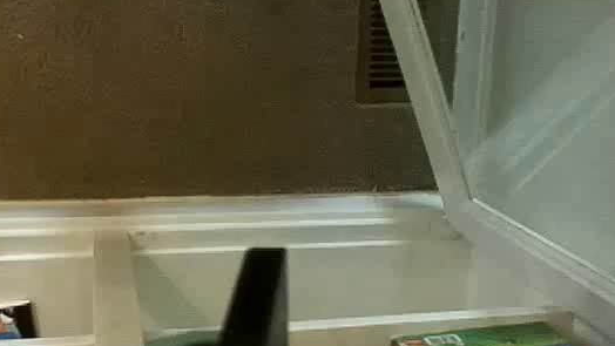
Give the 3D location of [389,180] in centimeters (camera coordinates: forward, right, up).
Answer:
(135.5, 13.0, -1.1)

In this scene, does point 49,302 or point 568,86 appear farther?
point 49,302

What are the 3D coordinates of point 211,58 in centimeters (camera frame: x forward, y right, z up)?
(124.5, -13.6, 16.5)

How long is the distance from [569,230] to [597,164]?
0.355 ft

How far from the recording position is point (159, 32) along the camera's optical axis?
1219 mm

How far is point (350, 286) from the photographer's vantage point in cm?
122.9

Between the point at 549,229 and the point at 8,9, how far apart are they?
758 millimetres

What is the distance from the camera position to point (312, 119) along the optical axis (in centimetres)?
130.4

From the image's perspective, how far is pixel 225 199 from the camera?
1284 mm

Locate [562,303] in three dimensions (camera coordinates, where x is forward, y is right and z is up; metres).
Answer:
(0.948, 0.286, -0.146)

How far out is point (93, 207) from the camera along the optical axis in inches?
48.02

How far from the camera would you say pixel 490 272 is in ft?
3.929

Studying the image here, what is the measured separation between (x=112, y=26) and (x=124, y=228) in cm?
27.9

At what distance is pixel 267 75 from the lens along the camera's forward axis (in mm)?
1271

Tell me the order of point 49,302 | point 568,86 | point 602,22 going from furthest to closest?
point 49,302
point 568,86
point 602,22

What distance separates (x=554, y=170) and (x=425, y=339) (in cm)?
26.6

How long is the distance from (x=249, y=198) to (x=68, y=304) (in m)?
0.308

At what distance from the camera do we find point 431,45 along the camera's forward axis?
4.020 feet

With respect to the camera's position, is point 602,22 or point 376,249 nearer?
point 602,22

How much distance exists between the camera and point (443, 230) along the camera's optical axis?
1.267 m

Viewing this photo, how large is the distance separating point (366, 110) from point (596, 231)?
1.536 ft

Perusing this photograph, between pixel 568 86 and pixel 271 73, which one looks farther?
pixel 271 73

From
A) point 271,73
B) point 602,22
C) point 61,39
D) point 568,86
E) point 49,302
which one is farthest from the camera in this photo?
point 271,73
